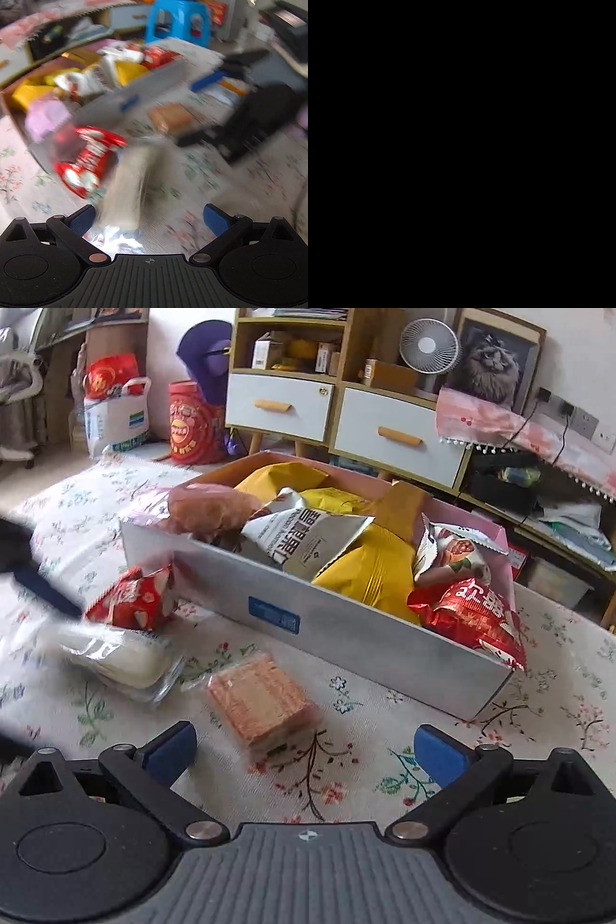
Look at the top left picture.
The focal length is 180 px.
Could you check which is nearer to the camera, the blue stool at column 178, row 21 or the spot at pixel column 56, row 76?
The spot at pixel column 56, row 76.

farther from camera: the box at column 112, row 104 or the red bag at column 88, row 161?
The box.

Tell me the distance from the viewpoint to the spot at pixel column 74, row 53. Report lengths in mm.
254 mm.

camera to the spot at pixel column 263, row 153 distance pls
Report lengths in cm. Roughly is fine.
19 cm.

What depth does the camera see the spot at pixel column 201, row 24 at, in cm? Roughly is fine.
133 cm.

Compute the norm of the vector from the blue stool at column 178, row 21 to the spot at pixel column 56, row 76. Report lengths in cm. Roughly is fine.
95 cm.

